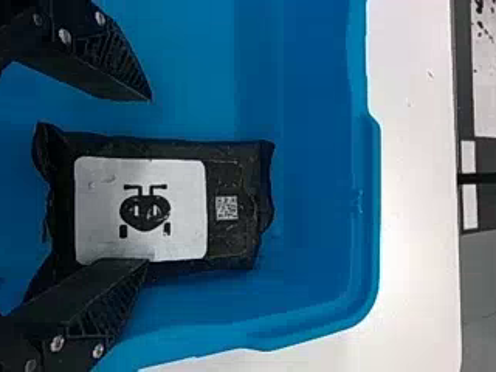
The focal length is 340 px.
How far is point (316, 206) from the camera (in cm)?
22.2
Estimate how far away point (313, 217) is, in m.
0.224
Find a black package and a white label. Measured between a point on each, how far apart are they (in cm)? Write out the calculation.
Black package: at (163, 200), depth ≈ 18.0 cm
White label: at (140, 196), depth ≈ 17.5 cm
Offset in the image plane ≈ 1.1 cm
Depth offset = 18.0 - 17.5 = 0.5 cm
Distance = sqrt(offset in the image plane^2 + depth offset^2) = sqrt(1.1^2 + 0.5^2) = 1.2 cm
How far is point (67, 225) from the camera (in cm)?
16.3
